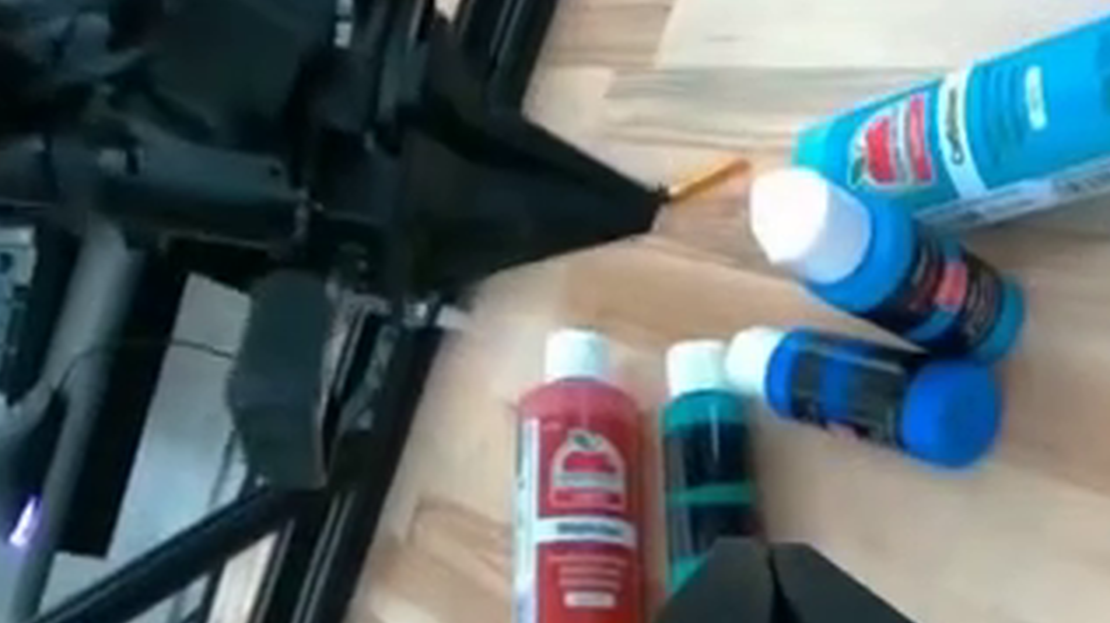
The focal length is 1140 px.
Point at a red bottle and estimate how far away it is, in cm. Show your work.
Location: (576, 561)
Endpoints: (515, 531), (638, 533)
Size in the image = √((638 - 515)² + (533 - 531)²) = 123 px
True size ≈ 4.8 cm
Distance = focal length · true size / size in the image = 1140 · 4.8 / 123 = 44.5 cm
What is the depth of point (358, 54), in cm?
29.9
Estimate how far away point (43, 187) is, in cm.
28.3
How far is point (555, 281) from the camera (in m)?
0.561
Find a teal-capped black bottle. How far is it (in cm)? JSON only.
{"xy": [709, 421], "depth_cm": 41.9}
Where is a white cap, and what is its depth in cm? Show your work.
Location: (810, 215)
Endpoints: (749, 199), (868, 252)
Size in the image = √((868 - 749)² + (252 - 199)²) = 130 px
True size ≈ 3.6 cm
Distance = focal length · true size / size in the image = 1140 · 3.6 / 130 = 31.6 cm
